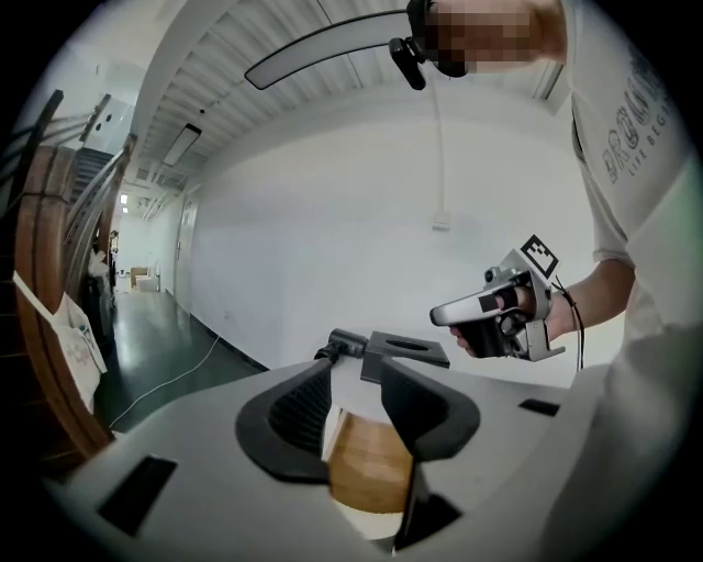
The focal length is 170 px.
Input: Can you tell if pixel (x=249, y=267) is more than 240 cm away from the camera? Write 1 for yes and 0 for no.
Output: 0
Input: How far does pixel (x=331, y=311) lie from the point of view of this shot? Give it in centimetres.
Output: Depth: 101.6 cm.
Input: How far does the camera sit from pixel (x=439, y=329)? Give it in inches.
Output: It's about 30.8 in away.
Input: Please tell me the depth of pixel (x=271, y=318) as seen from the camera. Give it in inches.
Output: It's 47.9 in away.
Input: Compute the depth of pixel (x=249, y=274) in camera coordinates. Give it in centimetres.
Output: It's about 131.3 cm away.
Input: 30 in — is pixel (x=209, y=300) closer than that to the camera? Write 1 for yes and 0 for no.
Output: 0
